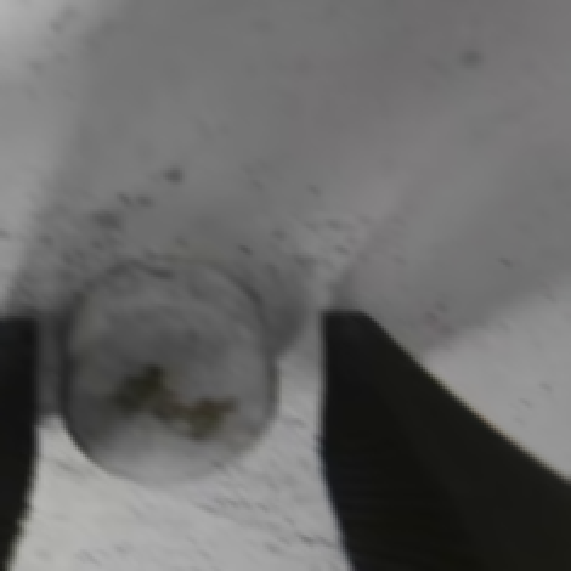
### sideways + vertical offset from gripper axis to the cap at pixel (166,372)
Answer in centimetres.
0.2cm to the left and 1.2cm up

